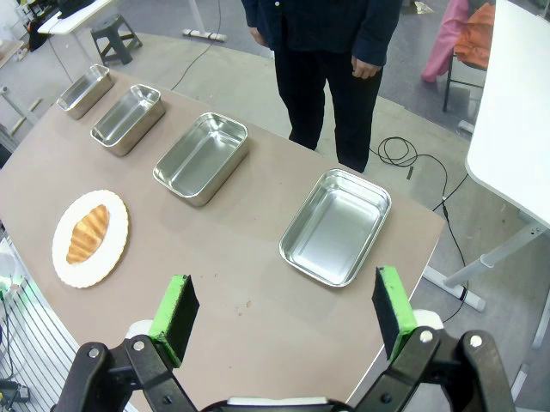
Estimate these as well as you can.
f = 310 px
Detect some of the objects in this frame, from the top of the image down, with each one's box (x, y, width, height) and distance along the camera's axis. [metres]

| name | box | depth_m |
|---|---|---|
| pink cloth | [421, 0, 47, 82] | 1.297 |
| white table | [425, 0, 125, 297] | 0.561 |
| white table | [38, 0, 76, 62] | 1.304 |
| white table | [182, 0, 45, 42] | 2.330 |
| orange cloth | [455, 3, 41, 66] | 1.305 |
| gray plastic stool | [91, 15, 52, 50] | 2.346 |
| rectangular metal tray | [57, 64, 56, 55] | 0.823 |
| rectangular metal tray | [90, 84, 75, 72] | 0.719 |
| rectangular metal tray | [153, 112, 95, 94] | 0.643 |
| black cable | [370, 136, 99, 187] | 1.581 |
| rectangular metal tray | [279, 169, 112, 118] | 0.527 |
| white plate | [52, 190, 77, 98] | 0.547 |
| croissant | [66, 204, 43, 60] | 0.554 |

